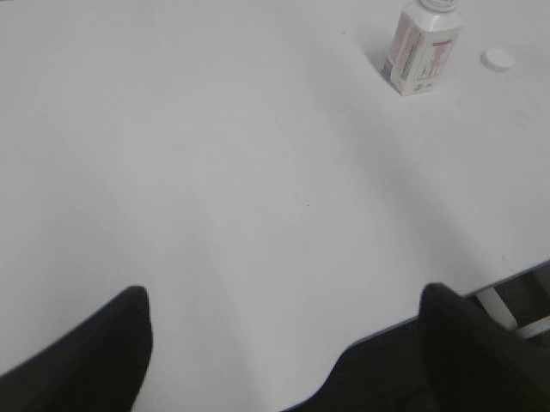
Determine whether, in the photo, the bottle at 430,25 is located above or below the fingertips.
Above.
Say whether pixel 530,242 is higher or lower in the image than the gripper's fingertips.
Higher.
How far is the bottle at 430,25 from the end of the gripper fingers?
About 17.3 in.
